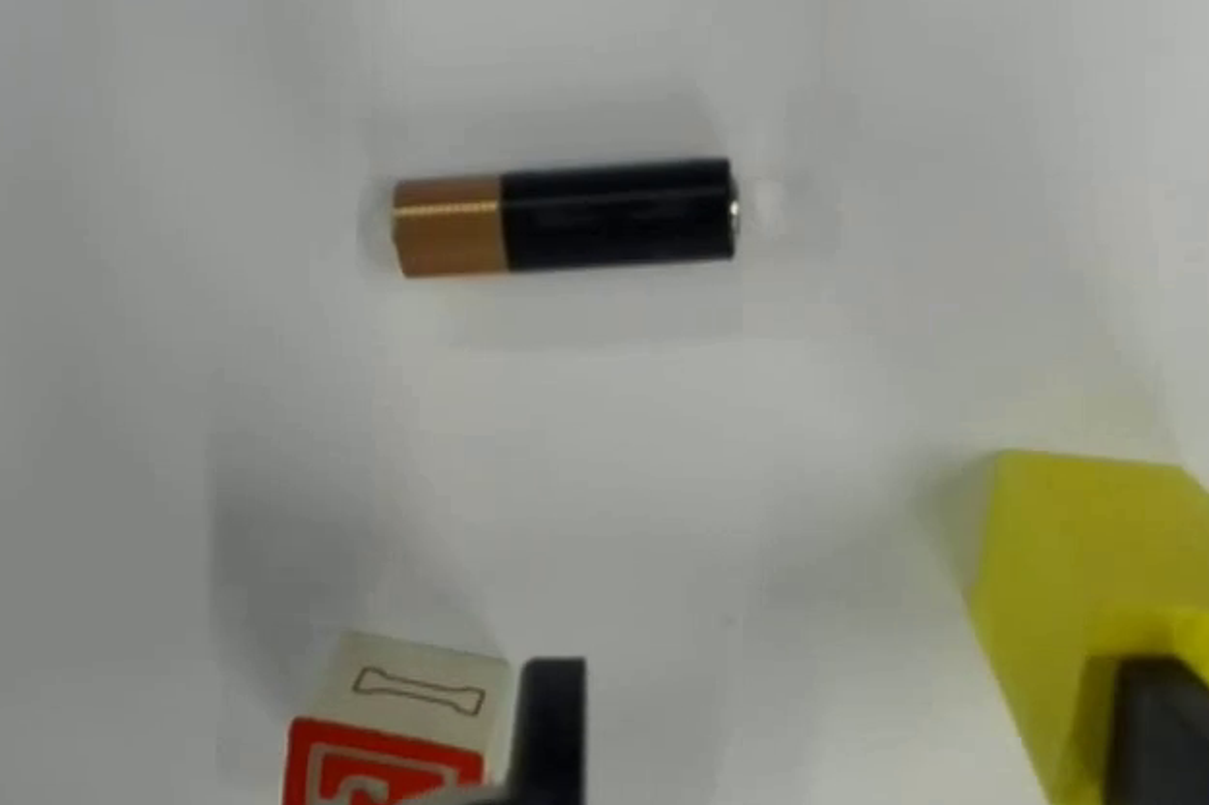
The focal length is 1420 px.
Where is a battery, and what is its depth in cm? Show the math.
Pixel: (618, 213)
Opposite edges: (391, 231), (737, 207)
Size in pixels = sqrt((737 - 391)^2 + (231 - 207)^2) = 347 px
Actual size: about 4.6 cm
Depth = focal length * actual size / size in pixels = 1420 * 4.6 / 347 = 18.8 cm
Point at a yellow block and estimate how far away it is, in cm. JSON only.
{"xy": [1124, 571], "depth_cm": 16.8}
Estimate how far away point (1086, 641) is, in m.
0.16
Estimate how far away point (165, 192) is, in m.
0.20
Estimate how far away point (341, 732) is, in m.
0.20
